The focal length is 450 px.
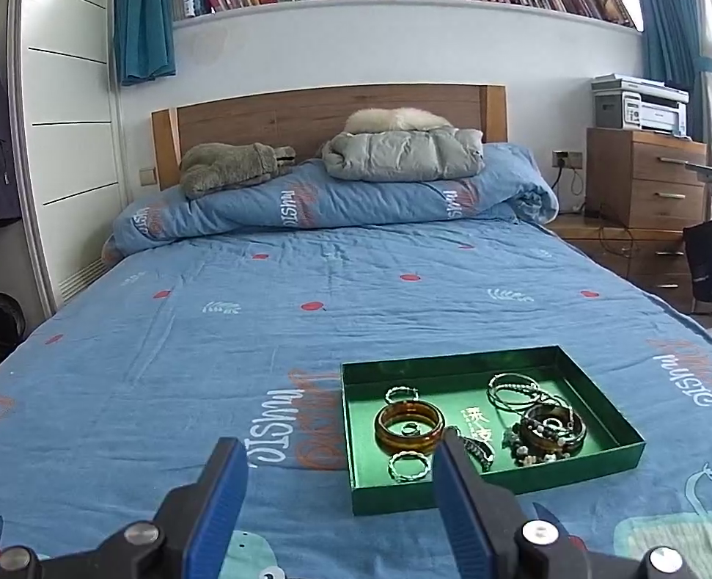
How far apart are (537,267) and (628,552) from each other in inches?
33.08

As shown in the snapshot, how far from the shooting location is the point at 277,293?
3.003 feet

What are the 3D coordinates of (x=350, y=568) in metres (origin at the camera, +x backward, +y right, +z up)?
(-0.312, -0.003, -0.222)

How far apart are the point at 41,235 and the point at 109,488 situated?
129.0 cm

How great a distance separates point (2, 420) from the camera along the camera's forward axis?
19.84 inches

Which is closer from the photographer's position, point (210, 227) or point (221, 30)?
point (210, 227)

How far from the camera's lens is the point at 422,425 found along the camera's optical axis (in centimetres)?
47.6

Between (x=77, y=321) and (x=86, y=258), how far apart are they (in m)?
0.877

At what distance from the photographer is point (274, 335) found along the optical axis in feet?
2.369

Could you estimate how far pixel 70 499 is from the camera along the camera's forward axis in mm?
371

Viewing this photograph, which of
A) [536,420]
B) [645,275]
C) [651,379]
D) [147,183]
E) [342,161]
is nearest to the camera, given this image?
[536,420]

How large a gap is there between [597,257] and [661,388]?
135.8cm

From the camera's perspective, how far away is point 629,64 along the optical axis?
70.53 inches

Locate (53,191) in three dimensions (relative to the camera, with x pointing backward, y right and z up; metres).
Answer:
(-1.364, -1.107, 0.385)

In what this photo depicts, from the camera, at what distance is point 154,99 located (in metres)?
1.817

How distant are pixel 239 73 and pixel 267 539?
1.934 metres

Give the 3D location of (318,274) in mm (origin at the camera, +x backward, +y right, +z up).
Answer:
(-1031, -85, 36)

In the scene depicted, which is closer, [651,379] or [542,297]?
[651,379]

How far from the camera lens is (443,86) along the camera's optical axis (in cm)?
180.4

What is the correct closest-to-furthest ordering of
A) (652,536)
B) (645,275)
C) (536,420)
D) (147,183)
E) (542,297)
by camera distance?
1. (652,536)
2. (536,420)
3. (542,297)
4. (645,275)
5. (147,183)

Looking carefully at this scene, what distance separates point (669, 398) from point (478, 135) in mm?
1253

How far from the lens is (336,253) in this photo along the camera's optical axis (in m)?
1.202

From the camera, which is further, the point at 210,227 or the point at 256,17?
the point at 256,17
